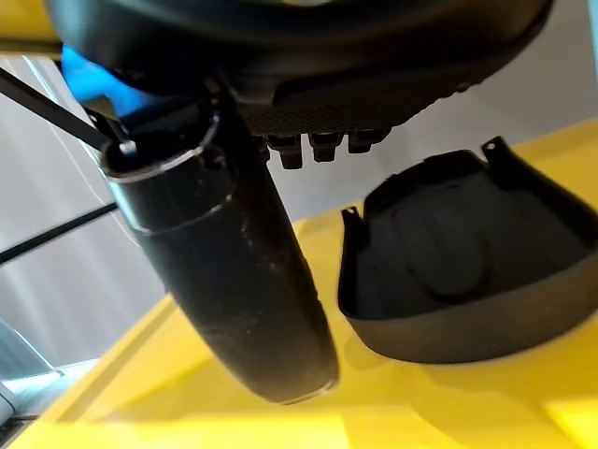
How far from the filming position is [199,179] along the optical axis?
2.18 inches

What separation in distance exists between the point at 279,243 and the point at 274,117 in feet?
0.10

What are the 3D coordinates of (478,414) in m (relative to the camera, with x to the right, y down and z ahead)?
(0.083, 0.083, 0.127)

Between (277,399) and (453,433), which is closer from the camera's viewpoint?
(277,399)

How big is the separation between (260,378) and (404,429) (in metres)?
0.10

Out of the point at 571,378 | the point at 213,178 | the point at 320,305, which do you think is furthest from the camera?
the point at 571,378

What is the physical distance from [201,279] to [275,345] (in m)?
0.03

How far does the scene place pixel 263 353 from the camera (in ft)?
0.24

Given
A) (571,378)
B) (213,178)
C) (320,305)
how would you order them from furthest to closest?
(571,378) > (320,305) > (213,178)

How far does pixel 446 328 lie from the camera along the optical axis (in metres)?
0.15

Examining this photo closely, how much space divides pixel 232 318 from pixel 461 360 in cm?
14.0

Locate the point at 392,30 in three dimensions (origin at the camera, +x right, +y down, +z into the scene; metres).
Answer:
(0.017, -0.036, 0.050)

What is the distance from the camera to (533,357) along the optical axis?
0.452 feet

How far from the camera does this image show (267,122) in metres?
0.07

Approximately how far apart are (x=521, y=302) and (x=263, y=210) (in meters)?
0.14

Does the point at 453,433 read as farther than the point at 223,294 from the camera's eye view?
Yes

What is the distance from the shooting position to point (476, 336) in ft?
0.47

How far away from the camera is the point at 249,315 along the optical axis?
0.226 feet

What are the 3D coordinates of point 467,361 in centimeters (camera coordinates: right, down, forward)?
(9.1, 6.9, 14.9)

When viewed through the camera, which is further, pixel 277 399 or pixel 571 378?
pixel 571 378

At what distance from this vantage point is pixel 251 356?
0.242ft

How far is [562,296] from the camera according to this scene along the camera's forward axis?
0.437 feet

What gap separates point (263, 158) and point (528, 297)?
144 millimetres
